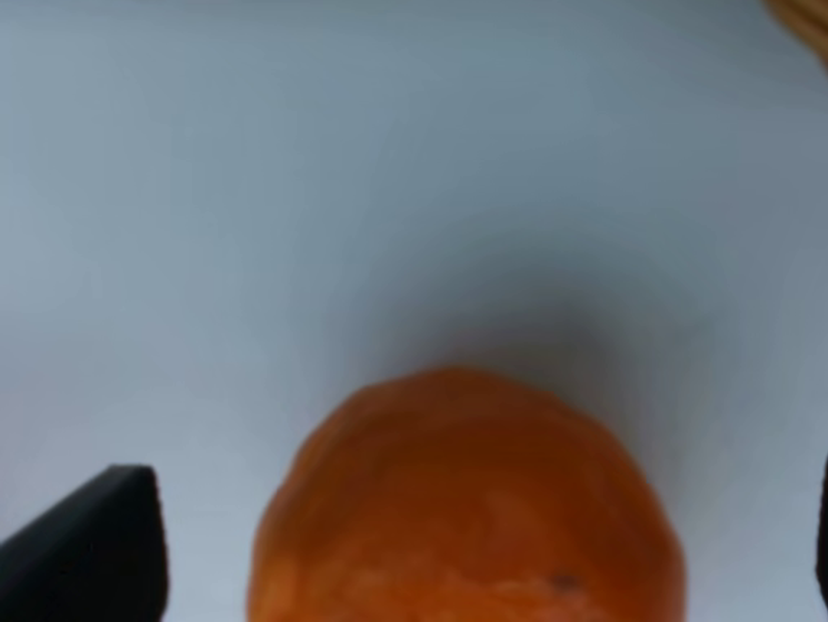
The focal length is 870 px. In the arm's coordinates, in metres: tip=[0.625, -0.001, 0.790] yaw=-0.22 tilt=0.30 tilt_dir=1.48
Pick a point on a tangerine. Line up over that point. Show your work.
Tangerine: pixel (468, 505)
Where the gripper would land: (493, 483)
Gap right in the picture ~ -0.004 m
Gap up in the picture ~ -0.003 m
Picture right, in the arm's axes = (cos(yaw), sin(yaw)) = (cos(-0.22), sin(-0.22)) = (0.976, -0.218)
Picture up, in the arm's axes = (-sin(yaw), cos(yaw)) = (0.218, 0.976)
Move = gap right * picture right + gap up * picture up = -0.004 * (0.976, -0.218) + (-0.003) * (0.218, 0.976) = (-0.005, -0.002) m
Target = tip + move = (0.625, -0.001) + (-0.005, -0.002) = (0.620, -0.003) m
Distance to move = sqrt((-0.005)**2 + (-0.002)**2) = 0.005 m
Lined up before the move (within 0.02 m)? 0.005 < 0.02, so yes
